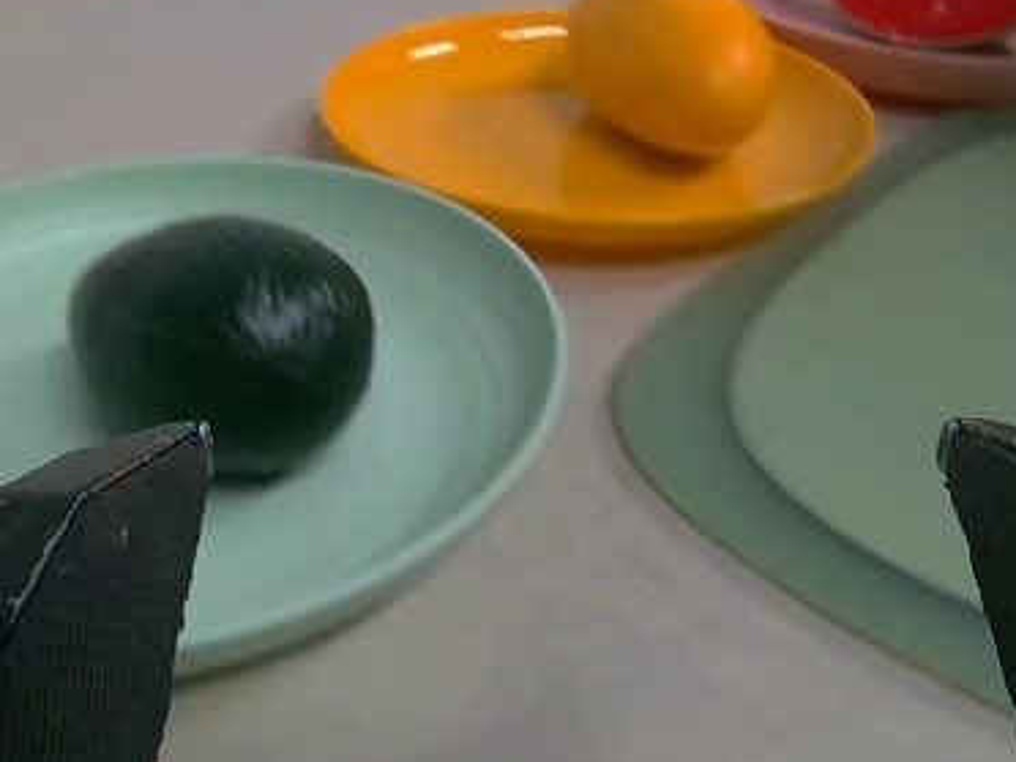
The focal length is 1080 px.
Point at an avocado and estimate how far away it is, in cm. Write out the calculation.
Location: (228, 320)
Endpoints: (85, 274), (358, 400)
Size in pixels = √((358 − 85)² + (400 − 274)²) = 301 px
Physical size ≈ 6.4 cm
Distance from the camera = focal length × physical size / size in pixels = 1080 × 6.4 / 301 = 23.0 cm
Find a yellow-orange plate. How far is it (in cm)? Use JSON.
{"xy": [460, 107], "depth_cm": 39.2}
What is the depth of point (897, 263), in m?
0.32
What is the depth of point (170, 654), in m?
0.09
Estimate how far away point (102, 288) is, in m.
0.22
